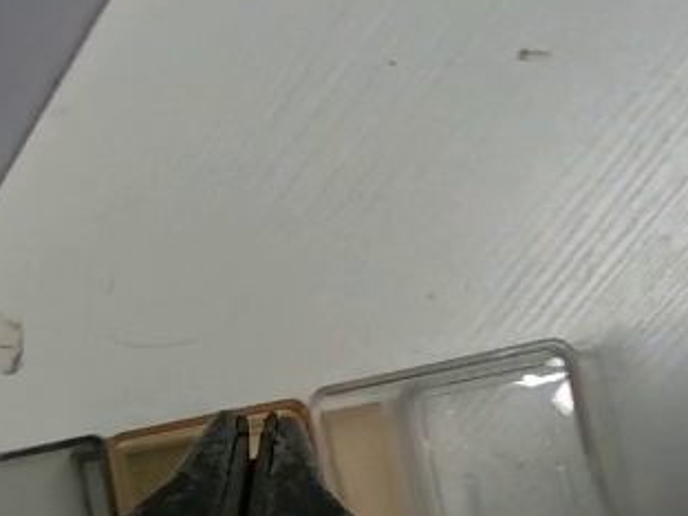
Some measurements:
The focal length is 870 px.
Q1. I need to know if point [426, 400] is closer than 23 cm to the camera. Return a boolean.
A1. false

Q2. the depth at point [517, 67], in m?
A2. The depth is 0.306 m.

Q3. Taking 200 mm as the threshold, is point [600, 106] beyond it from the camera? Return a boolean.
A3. true

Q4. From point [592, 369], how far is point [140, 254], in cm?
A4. About 19.1 cm apart.

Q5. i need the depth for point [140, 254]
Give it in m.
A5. I'd say 0.369 m.

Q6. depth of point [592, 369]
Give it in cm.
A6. Looks like 29.0 cm.

